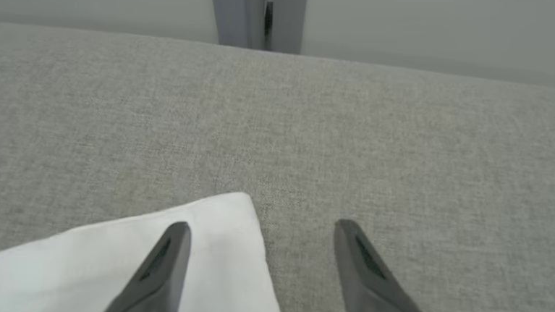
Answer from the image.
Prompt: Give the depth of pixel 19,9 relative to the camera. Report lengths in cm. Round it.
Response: 46 cm

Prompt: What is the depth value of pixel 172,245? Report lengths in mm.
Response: 89 mm

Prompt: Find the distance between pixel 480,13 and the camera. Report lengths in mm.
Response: 389 mm

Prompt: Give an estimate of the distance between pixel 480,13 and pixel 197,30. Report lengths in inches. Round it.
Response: 13 in

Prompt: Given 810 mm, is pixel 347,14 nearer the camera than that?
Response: Yep

